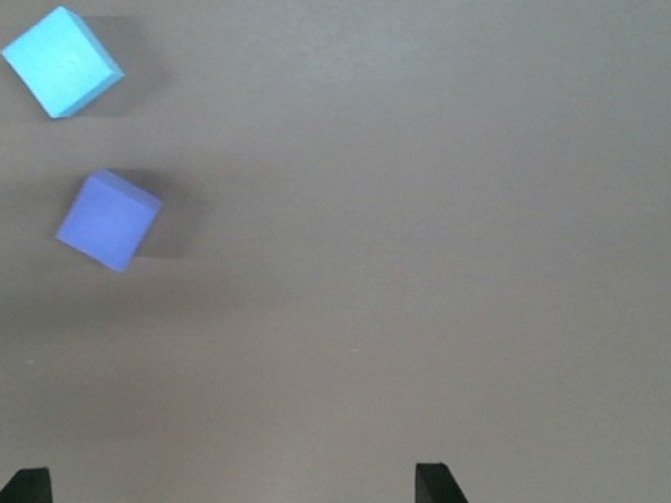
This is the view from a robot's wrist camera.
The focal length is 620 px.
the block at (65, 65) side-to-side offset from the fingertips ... 14.6 centimetres to the left
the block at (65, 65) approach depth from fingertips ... 32.5 centimetres
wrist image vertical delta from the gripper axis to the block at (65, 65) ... 16.4 centimetres up
